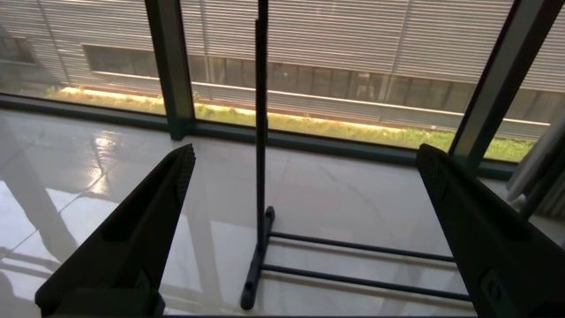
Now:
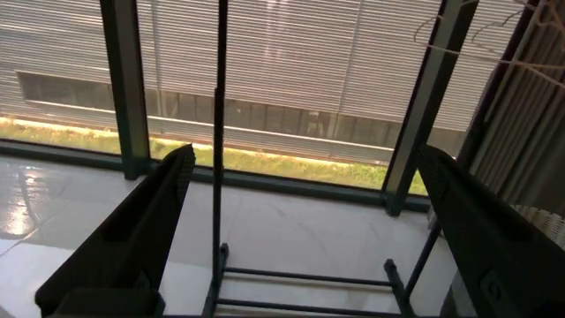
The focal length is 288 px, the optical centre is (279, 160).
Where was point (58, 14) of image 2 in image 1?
out of view
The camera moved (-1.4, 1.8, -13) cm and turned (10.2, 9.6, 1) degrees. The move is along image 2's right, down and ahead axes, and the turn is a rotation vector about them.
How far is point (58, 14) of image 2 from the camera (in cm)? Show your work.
Match in image 1: out of view, so can't triangulate
Estimated depth ≈ 123.8 cm
